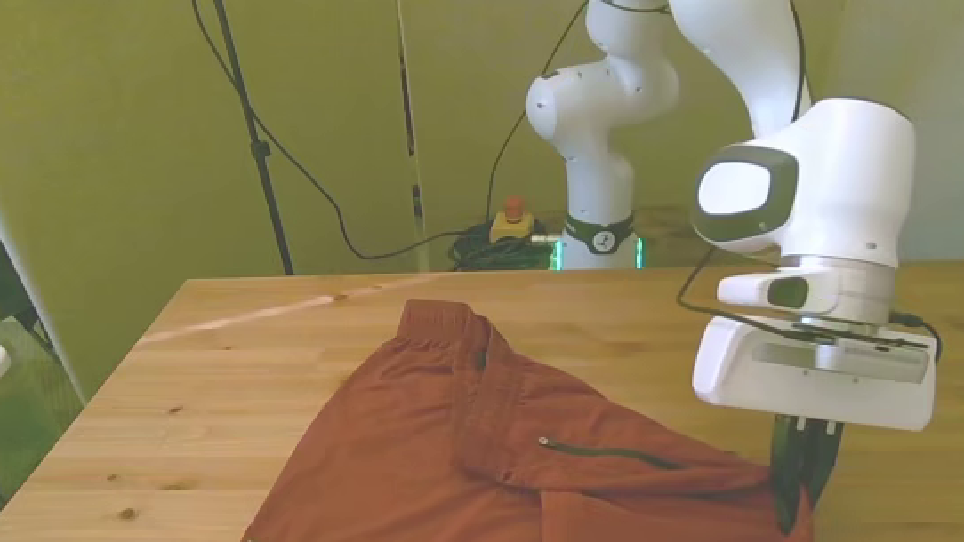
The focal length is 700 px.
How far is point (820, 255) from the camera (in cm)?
53.3
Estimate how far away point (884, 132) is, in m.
0.518
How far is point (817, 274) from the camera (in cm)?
52.7
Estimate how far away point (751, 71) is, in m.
0.689
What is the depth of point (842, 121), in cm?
53.6
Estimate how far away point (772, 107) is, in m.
0.689
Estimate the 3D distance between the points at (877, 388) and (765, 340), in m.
0.103
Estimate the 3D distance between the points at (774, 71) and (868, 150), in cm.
19.8
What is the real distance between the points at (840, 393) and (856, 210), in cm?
14.3
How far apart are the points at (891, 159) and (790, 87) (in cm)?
19.6
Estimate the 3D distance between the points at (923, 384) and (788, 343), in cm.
12.1
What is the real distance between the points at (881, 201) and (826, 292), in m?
0.077
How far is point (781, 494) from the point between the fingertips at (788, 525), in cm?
2.8
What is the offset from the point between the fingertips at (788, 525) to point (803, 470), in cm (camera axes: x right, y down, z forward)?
0.6, -4.8, -1.4
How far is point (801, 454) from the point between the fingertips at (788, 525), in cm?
6.3
